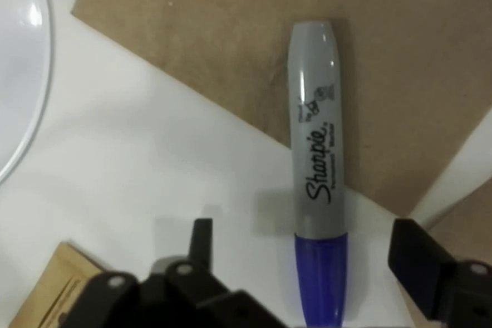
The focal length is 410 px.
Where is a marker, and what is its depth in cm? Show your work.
Pixel: (313, 59)
Opposite edges: (293, 175), (343, 173)
Span in pixels = √((343 - 293)² + (175 - 173)²) = 50 px
Real span ≈ 2.0 cm
Distance = focal length · real span / span in pixels = 410 · 2.0 / 50 = 16.4 cm
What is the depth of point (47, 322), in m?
0.21
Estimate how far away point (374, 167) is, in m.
0.18
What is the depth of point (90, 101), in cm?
17.5
